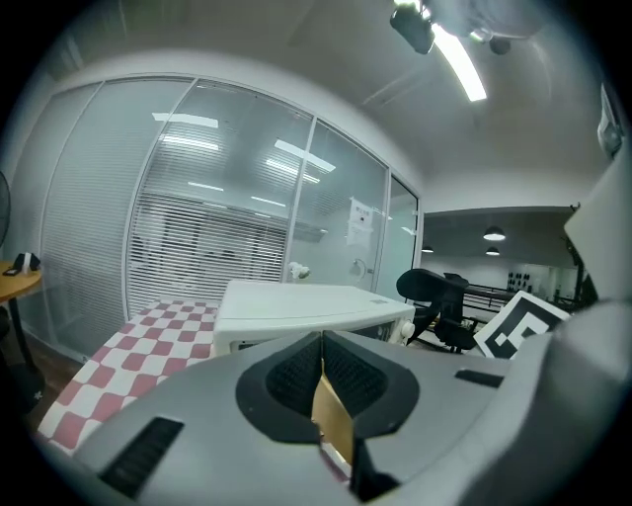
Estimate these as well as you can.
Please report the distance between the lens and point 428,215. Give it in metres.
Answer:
2.114
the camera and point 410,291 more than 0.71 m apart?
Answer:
no
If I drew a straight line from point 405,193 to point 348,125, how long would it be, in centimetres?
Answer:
122.8
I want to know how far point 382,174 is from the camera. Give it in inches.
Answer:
61.0
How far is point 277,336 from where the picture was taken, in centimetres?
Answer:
16.6
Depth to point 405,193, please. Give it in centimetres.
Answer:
187.2
